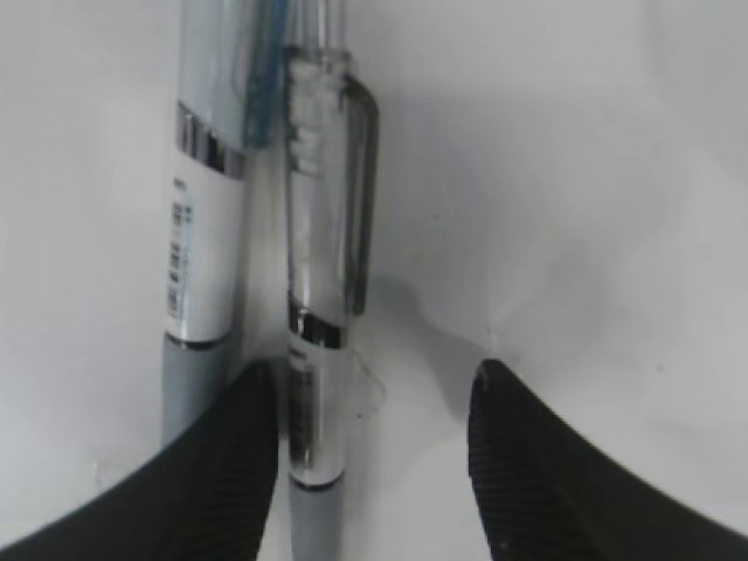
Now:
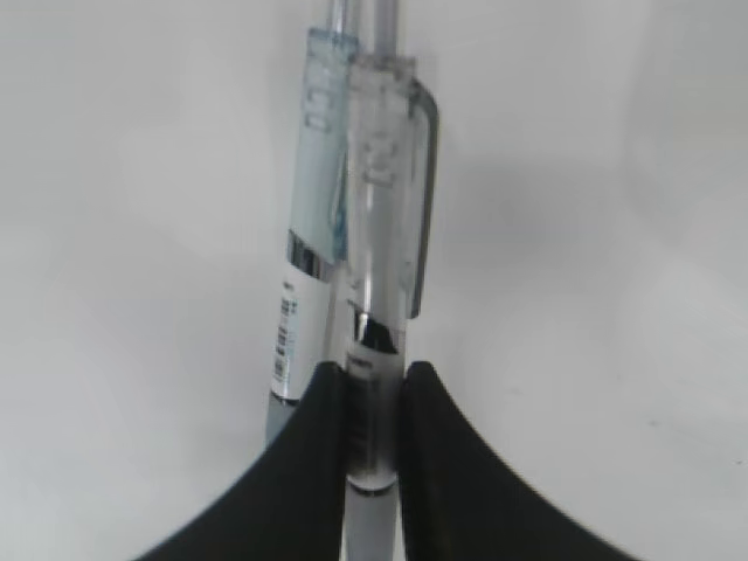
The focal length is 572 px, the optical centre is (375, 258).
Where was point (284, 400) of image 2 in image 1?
[183, 343]
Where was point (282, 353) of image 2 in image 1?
[175, 279]
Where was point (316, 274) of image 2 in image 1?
[220, 165]
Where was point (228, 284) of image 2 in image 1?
[102, 185]
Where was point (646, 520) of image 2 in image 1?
hidden
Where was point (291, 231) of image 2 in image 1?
[181, 105]
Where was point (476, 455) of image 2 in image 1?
on the gripper
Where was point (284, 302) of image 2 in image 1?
[175, 207]
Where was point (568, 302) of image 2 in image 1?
[559, 218]
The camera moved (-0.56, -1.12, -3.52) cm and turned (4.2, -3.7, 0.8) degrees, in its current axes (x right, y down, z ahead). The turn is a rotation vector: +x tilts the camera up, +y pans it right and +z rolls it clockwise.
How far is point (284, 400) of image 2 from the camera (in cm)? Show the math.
In image 1: (183, 343)
Lens distortion: small
Corrected for the turn = (183, 343) rotated by (-4.2, 3.7, -0.8) degrees = (222, 387)
Parallax in x = 222 − 284 = -62 px
Pixels from centre = 222 − 375 = -153 px
Depth = (focal length × move right − pixels from centre × move ahead) / parallax = (572 × (-0.56) − (-153) × (-3.52)) / (-62) = (-320.32 − 538.56) / (-62) = -858.88 / (-62) = 13.9 cm
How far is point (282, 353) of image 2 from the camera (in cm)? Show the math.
In image 1: (175, 279)
Lens distortion: small
Corrected for the turn = (175, 279) rotated by (-4.2, 3.7, -0.8) degrees = (215, 323)
Parallax in x = 215 − 282 = -67 px
Pixels from centre = 215 − 375 = -160 px
Depth = (focal length × move right − pixels from centre × move ahead) / parallax = (572 × (-0.56) − (-160) × (-3.52)) / (-67) = (-320.32 − 563.2) / (-67) = -883.52 / (-67) = 13.2 cm
